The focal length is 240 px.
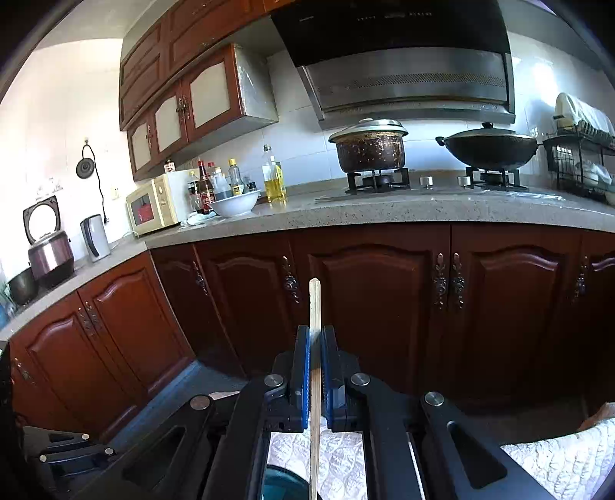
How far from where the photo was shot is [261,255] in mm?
664

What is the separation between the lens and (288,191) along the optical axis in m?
1.12

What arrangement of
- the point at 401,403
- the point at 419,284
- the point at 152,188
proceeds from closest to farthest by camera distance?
the point at 401,403 → the point at 419,284 → the point at 152,188

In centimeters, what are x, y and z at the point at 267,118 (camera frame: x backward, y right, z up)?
(-90.6, -19.3, 70.1)

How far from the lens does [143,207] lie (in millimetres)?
1085

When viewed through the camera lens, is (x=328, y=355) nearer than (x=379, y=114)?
Yes

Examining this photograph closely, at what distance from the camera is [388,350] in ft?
2.06

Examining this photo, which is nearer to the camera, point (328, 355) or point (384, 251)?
point (328, 355)

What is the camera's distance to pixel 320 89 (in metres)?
0.77

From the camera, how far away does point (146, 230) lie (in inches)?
44.69

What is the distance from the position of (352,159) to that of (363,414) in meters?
0.67

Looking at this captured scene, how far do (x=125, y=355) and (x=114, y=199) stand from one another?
3.219ft

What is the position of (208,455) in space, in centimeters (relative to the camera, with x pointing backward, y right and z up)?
(-5.0, -3.0, -5.4)

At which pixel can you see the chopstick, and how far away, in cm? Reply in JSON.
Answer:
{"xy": [314, 308], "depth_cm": 12.2}

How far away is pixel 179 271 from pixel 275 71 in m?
1.07

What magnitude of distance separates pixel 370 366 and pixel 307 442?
0.48 m

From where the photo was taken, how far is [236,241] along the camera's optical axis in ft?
2.22

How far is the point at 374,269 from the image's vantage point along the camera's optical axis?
547 mm
